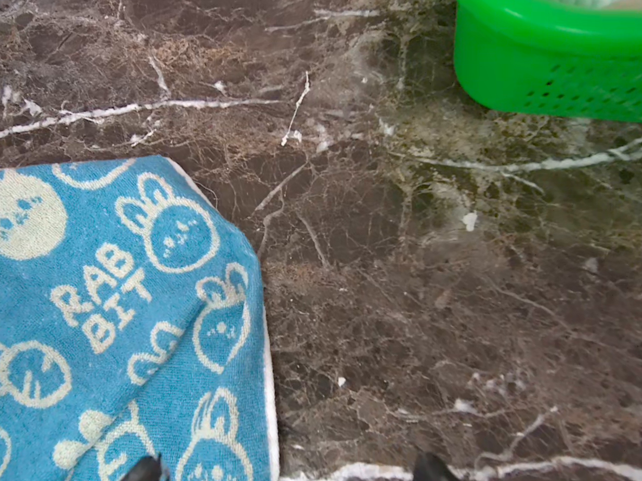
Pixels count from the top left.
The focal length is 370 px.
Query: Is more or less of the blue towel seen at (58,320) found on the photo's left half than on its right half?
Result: More
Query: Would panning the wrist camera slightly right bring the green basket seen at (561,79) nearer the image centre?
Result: Yes
